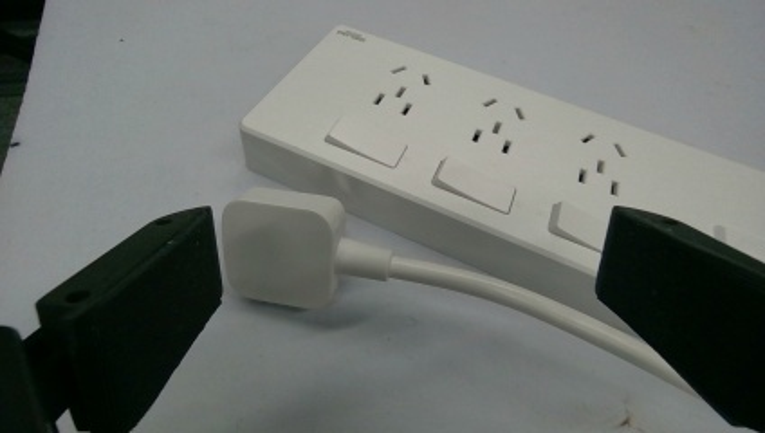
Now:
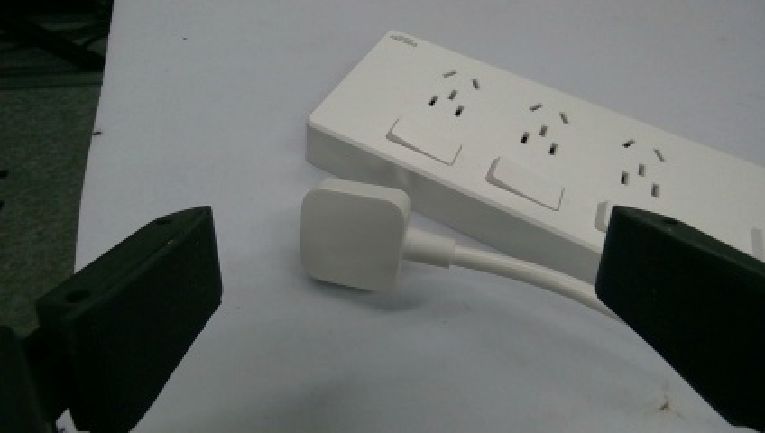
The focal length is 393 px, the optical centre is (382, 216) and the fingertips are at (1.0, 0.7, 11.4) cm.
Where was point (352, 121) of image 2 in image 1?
[289, 124]
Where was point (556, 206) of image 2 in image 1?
[507, 209]
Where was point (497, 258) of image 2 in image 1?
[439, 270]
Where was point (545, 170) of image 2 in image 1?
[497, 170]
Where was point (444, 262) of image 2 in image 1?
[381, 275]
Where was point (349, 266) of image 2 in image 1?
[278, 282]
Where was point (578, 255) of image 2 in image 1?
[531, 262]
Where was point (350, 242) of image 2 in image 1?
[277, 257]
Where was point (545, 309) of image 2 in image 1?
[499, 321]
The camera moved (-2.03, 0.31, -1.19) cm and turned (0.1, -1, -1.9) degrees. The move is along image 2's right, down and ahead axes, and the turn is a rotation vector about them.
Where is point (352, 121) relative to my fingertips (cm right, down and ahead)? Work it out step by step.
In image 1: (289, 124)
Lens distortion: small
Corrected for the turn = (289, 124) rotated by (-0.1, 1, 1.9) degrees = (299, 122)
Disparity in x = 299 - 352 = -53 px
Pixels from centre = 299 - 382 = -83 px
Depth = (focal length * move right - pixels from centre * move ahead) / disparity = (393 * (-2.03) - (-83) * (-1.19)) / (-53) = (-797.79 - 98.77) / (-53) = -896.56 / (-53) = 16.9 cm
Right of the camera = (x - centre x) * depth / focal length = (352 - 382) * 16.9 / 393 = -1.3 cm
Down from the camera = (y - centre y) * depth / focal length = (121 - 216) * 16.9 / 393 = -4.1 cm
From the fingertips = (right, down, depth) - fingertips = (-1.3, -4.1, 16.9) - (1.0, 0.7, 11.4) = (-2.3, -4.8, 5.5) cm
If I closed now, would that point be between the fingertips? no
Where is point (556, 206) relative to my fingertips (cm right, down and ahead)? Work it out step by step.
In image 1: (507, 209)
Lens distortion: small
Corrected for the turn = (507, 209) rotated by (-0.1, 1, 1.9) degrees = (515, 214)
Disparity in x = 515 - 556 = -41 px
Pixels from centre = 515 - 382 = 133 px
Depth = (focal length * move right - pixels from centre * move ahead) / disparity = (393 * (-2.03) - 133 * (-1.19)) / (-41) = (-797.79 - (-158.27)) / (-41) = -639.52 / (-41) = 15.6 cm
Right of the camera = (x - centre x) * depth / focal length = (556 - 382) * 15.6 / 393 = 6.9 cm
Down from the camera = (y - centre y) * depth / focal length = (206 - 216) * 15.6 / 393 = -0.4 cm
From the fingertips = (right, down, depth) - fingertips = (6.9, -0.4, 15.6) - (1.0, 0.7, 11.4) = (5.9, -1.1, 4.2) cm
If I closed now, would that point be between the fingertips? no
